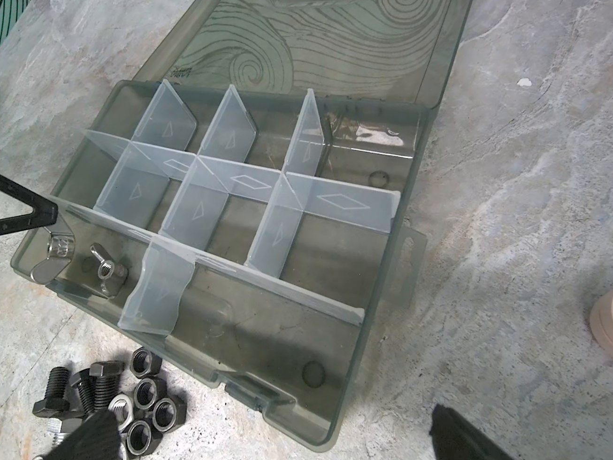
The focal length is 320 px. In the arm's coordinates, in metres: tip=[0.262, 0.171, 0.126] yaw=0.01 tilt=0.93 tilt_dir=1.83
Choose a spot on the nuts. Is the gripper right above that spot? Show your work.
Nuts: pixel (149, 392)
Spot straight below the gripper: (327, 411)
Error right in the picture ≈ -0.136 m
Error up in the picture ≈ 0.011 m
Picture right, in the arm's axes = (cos(yaw), sin(yaw)) = (cos(0.01), sin(0.01)) = (1.000, 0.010)
Picture up, in the arm's axes = (-sin(yaw), cos(yaw)) = (-0.010, 1.000)
Move = error right × picture right + error up × picture up = -0.136 × (1.000, 0.010) + 0.011 × (-0.010, 1.000) = (-0.136, 0.010) m
New position = tip + move = (0.262, 0.171) + (-0.136, 0.010) = (0.126, 0.181) m
Distance to move = √((-0.136)² + 0.010²) = 0.136 m
Lined up (within 0.02 m)? 0.136 ≥ 0.02, so no
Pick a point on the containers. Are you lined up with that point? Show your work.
Containers: pixel (236, 231)
Spot straight below the gripper: (327, 411)
Error right in the picture ≈ -0.067 m
Error up in the picture ≈ 0.128 m
Picture right, in the arm's axes = (cos(yaw), sin(yaw)) = (cos(0.01), sin(0.01)) = (1.000, 0.010)
Picture up, in the arm's axes = (-sin(yaw), cos(yaw)) = (-0.010, 1.000)
Move = error right × picture right + error up × picture up = -0.067 × (1.000, 0.010) + 0.128 × (-0.010, 1.000) = (-0.068, 0.127) m
New position = tip + move = (0.262, 0.171) + (-0.068, 0.127) = (0.194, 0.298) m
Distance to move = √((-0.068)² + 0.127²) = 0.144 m
Lined up (within 0.02 m)? 0.144 ≥ 0.02, so no
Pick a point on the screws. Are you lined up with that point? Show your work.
Screws: pixel (55, 396)
Spot straight below the gripper: (327, 411)
Error right in the picture ≈ -0.218 m
Error up in the picture ≈ 0.009 m
Picture right, in the arm's axes = (cos(yaw), sin(yaw)) = (cos(0.01), sin(0.01)) = (1.000, 0.010)
Picture up, in the arm's axes = (-sin(yaw), cos(yaw)) = (-0.010, 1.000)
Move = error right × picture right + error up × picture up = -0.218 × (1.000, 0.010) + 0.009 × (-0.010, 1.000) = (-0.218, 0.007) m
New position = tip + move = (0.262, 0.171) + (-0.218, 0.007) = (0.044, 0.178) m
Distance to move = √((-0.218)² + 0.007²) = 0.218 m
Lined up (within 0.02 m)? 0.218 ≥ 0.02, so no
